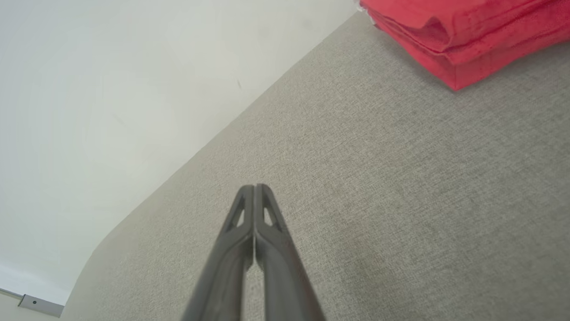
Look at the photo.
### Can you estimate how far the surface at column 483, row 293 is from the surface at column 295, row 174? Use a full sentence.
The surface at column 483, row 293 lies at a distance from the surface at column 295, row 174 of about 0.168 metres.

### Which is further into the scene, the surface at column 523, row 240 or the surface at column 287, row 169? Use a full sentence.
Of the surface at column 523, row 240 and the surface at column 287, row 169, the one farther from the camera is the surface at column 287, row 169.

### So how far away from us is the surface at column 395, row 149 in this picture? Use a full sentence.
Along the camera's viewing axis, the surface at column 395, row 149 is 0.206 metres out.

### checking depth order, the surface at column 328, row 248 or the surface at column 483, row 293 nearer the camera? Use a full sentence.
Looking at the surface at column 328, row 248 and the surface at column 483, row 293, what sits nearer the lens is the surface at column 483, row 293.

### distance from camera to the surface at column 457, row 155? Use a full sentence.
The camera is separated from the surface at column 457, row 155 by 0.174 metres.

